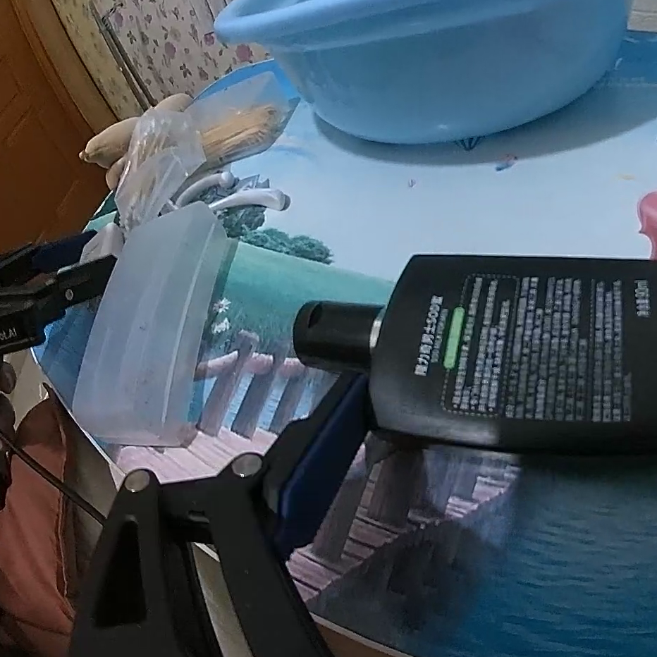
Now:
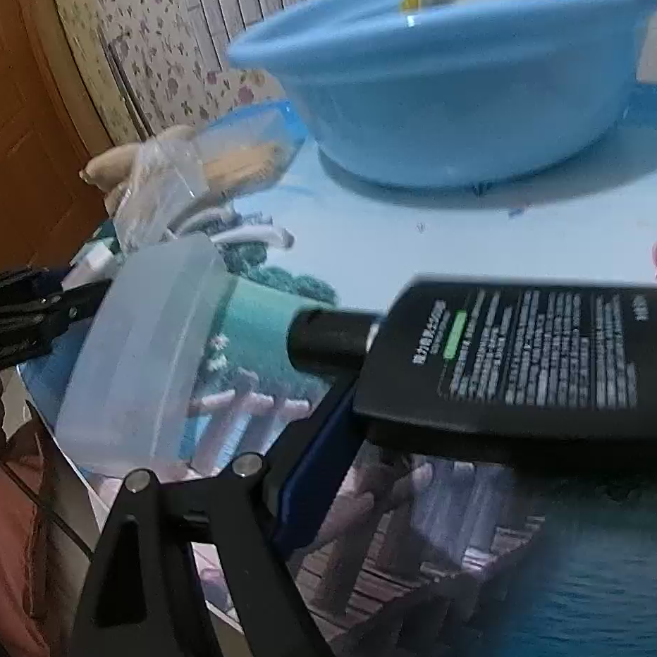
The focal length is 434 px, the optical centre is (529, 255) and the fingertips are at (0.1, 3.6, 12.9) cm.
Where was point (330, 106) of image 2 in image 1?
[319, 71]
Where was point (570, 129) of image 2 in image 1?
[558, 83]
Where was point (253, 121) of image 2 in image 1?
[248, 85]
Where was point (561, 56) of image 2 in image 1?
[544, 13]
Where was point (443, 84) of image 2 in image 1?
[426, 45]
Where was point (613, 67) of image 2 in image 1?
[599, 20]
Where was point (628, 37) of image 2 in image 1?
out of view
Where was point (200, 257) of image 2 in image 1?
[200, 227]
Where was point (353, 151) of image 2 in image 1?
[343, 112]
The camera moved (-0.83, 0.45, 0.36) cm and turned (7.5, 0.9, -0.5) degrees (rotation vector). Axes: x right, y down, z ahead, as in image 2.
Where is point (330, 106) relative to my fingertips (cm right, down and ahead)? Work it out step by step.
Match in image 1: (319, 71)
Lens distortion: too large to triangulate
Depth by eye ≈ 16.3 cm
Right of the camera ≈ -8.5 cm
Down from the camera ≈ -6.3 cm
From the fingertips = (right, down, depth) - fingertips = (-8.5, -6.3, 16.3) - (0.1, 3.6, 12.9) = (-8.6, -9.9, 3.4) cm
Would closing now pinch that exact spot? no
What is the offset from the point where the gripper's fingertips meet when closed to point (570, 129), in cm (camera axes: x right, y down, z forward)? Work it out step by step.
Match in image 1: (558, 83)
Lens distortion: small
Corrected for the turn = (558, 83) rotated by (-7.5, -0.9, 0.5) degrees = (551, 146)
Disparity in x = 551 - 570 = -19 px
Pixels from centre = 551 - 529 = 22 px
Depth = (focal length × move right - pixels from centre × move ahead) / disparity = (434 × (-0.83) - 22 × 0.36) / (-19) = (-360.22 - 7.92) / (-19) = -368.14 / (-19) = 19.4 cm
Right of the camera ≈ 1.9 cm
Down from the camera ≈ -5.8 cm
From the fingertips = (right, down, depth) - fingertips = (1.9, -5.8, 19.4) - (0.1, 3.6, 12.9) = (1.8, -9.4, 6.5) cm
Would closing now pinch that exact spot? no
